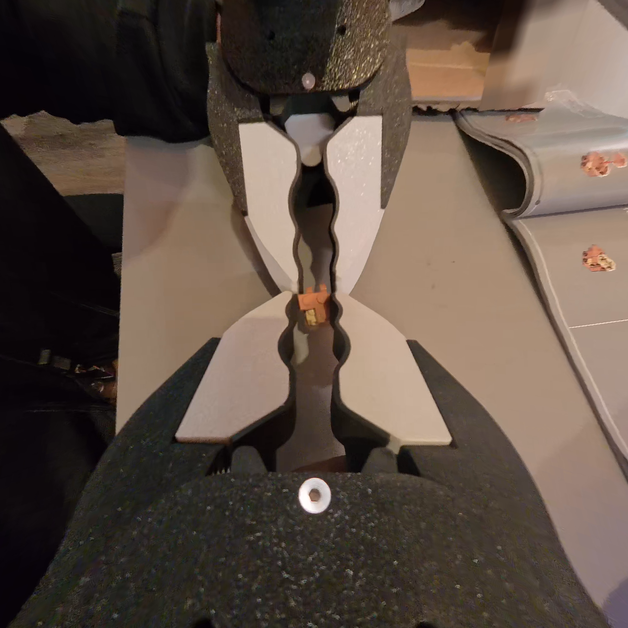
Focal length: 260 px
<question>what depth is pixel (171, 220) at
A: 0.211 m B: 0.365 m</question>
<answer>A</answer>
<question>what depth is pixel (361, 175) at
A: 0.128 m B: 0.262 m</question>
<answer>A</answer>
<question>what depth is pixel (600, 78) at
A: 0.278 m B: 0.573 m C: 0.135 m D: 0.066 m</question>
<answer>A</answer>
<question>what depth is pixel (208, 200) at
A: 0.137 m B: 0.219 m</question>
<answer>B</answer>
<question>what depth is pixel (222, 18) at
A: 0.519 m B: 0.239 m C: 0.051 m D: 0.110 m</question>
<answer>D</answer>
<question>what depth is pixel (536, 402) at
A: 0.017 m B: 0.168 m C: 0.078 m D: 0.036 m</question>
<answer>B</answer>
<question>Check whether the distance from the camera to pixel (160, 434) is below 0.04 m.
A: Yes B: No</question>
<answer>B</answer>
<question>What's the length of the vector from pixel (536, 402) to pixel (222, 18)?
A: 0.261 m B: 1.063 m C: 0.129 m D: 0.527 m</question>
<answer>A</answer>
